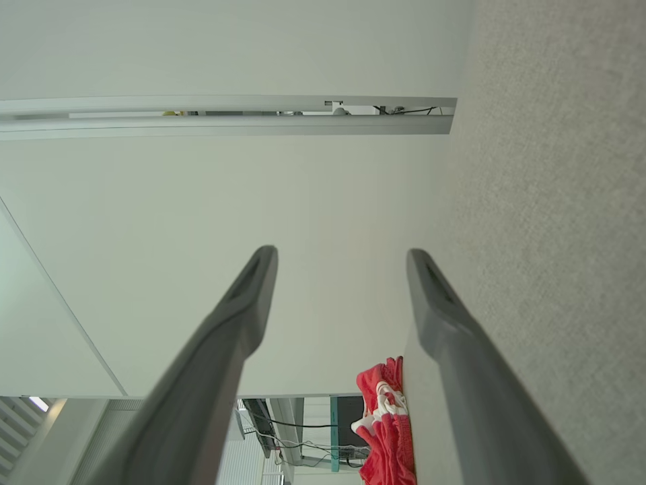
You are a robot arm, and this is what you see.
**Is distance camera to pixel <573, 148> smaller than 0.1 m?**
no

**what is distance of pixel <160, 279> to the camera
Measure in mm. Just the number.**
886

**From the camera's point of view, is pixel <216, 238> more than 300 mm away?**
yes

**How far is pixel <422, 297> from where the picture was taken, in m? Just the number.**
0.085

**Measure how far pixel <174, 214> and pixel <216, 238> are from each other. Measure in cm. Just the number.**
10.5

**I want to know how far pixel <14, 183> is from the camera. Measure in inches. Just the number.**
28.5

